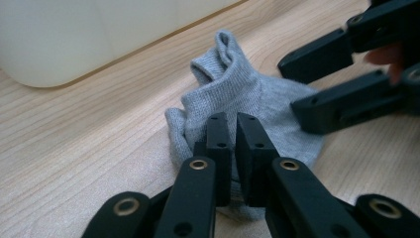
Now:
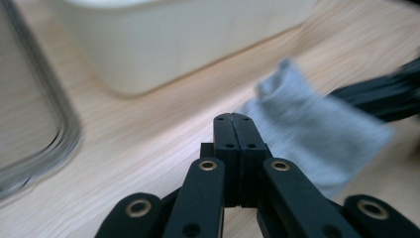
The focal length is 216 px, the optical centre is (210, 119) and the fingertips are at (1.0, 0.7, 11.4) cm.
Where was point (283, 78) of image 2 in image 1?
[228, 56]
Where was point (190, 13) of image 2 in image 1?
out of view
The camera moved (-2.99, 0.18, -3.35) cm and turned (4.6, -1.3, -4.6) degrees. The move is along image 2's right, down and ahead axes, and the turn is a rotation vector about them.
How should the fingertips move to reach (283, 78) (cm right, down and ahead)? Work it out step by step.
Same point in image 1: (228, 56)
Lens distortion: small
Without the rotation = (228, 56) rotated by (-4.6, 1.3, 4.6) degrees = (237, 76)
Disparity in x = 237 - 283 = -46 px
Pixels from centre = 237 - 210 = 27 px
Depth = (focal length * move right - pixels from centre * move ahead) / disparity = (216 * (-2.99) - 27 * (-3.35)) / (-46) = (-645.84 - (-90.45)) / (-46) = -555.39 / (-46) = 12.1 cm
Right of the camera = (x - centre x) * depth / focal length = (283 - 210) * 12.1 / 216 = 4.1 cm
Down from the camera = (y - centre y) * depth / focal length = (78 - 119) * 12.1 / 216 = -2.3 cm
Offset = (right, down, depth) - fingertips = (4.1, -2.3, 12.1) - (1.0, 0.7, 11.4) = (3.1, -3.0, 0.7) cm
If I closed now, would that point be between the fingertips? no
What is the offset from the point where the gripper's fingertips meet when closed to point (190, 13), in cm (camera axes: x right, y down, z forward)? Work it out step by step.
Same point in image 1: out of view, so can't triangulate
Depth by eye ~ 15.1 cm
Right of the camera = (x - centre x) * depth / focal length = (190 - 210) * 15.1 / 216 = -1.4 cm
Down from the camera = (y - centre y) * depth / focal length = (13 - 119) * 15.1 / 216 = -7.4 cm
Offset = (right, down, depth) - fingertips = (-1.4, -7.4, 15.1) - (1.0, 0.7, 11.4) = (-2.4, -8.1, 3.7) cm
If I closed now, would that point be between the fingertips? no
